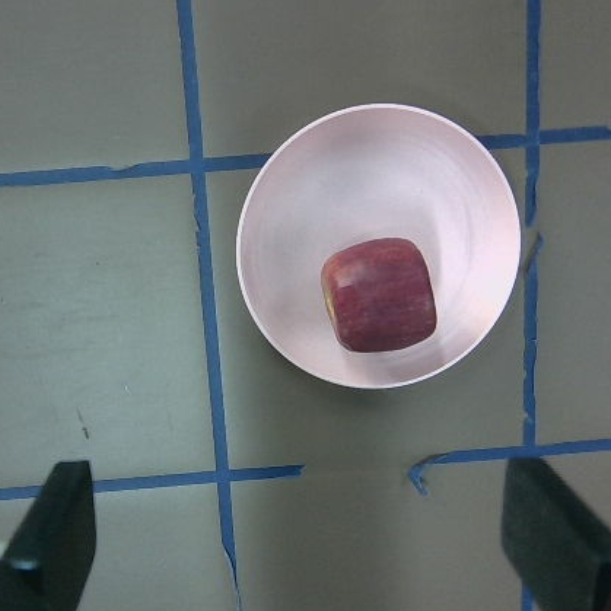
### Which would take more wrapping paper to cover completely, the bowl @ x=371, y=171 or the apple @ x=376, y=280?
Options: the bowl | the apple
the bowl

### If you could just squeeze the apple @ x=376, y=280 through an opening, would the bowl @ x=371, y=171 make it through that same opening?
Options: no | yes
no

